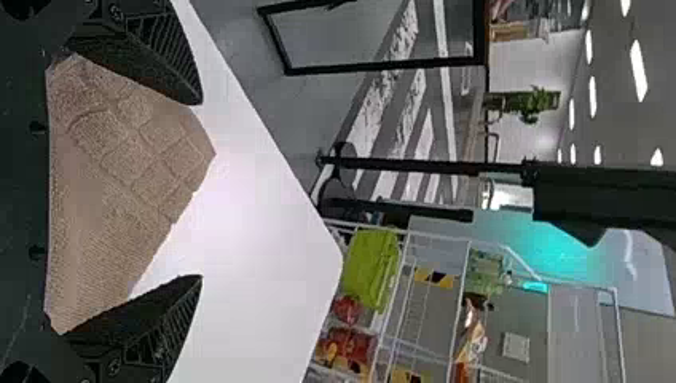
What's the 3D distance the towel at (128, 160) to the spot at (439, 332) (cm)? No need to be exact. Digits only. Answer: 213
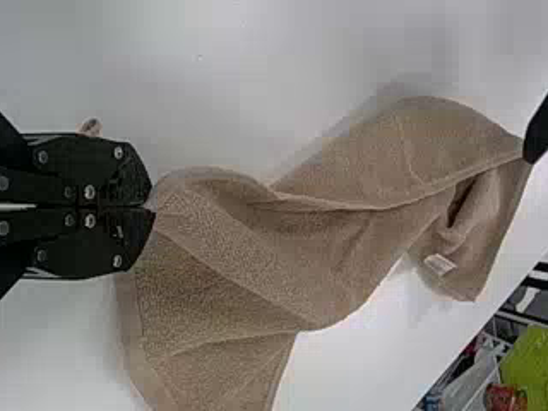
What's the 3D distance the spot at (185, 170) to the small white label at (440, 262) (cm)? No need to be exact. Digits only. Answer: 31
